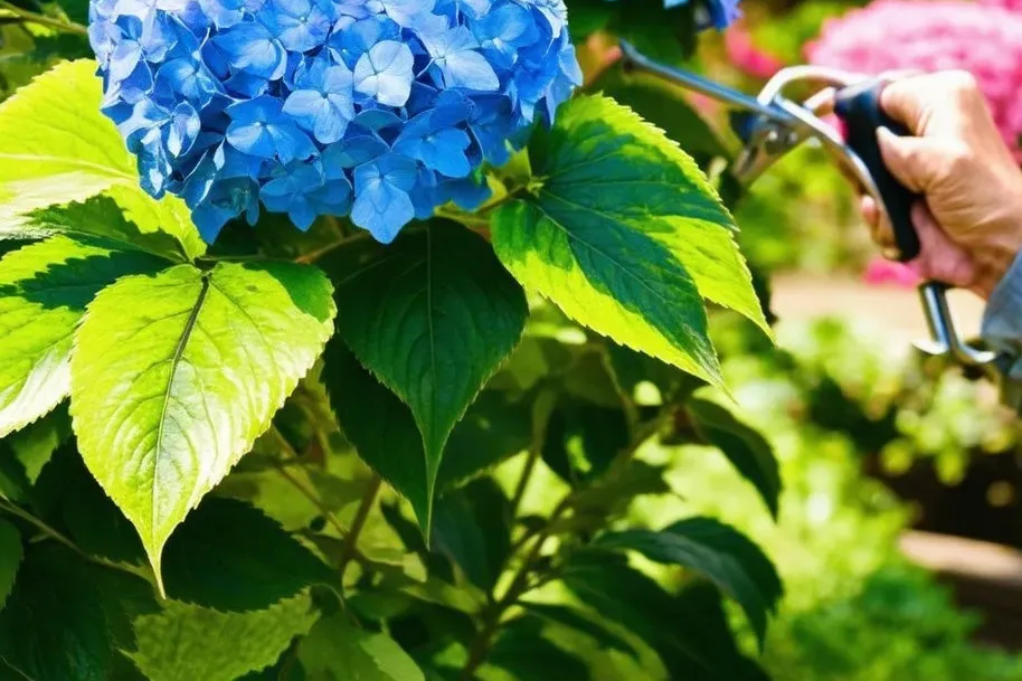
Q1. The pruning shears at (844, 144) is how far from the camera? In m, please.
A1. 1.124

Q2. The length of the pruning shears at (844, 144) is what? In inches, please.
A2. 8.8

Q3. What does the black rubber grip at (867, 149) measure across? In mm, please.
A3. 25

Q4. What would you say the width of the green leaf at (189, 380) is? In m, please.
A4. 0.095

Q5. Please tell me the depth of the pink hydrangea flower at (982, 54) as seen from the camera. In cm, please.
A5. 156.6

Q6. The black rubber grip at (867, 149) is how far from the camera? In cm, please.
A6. 115.1

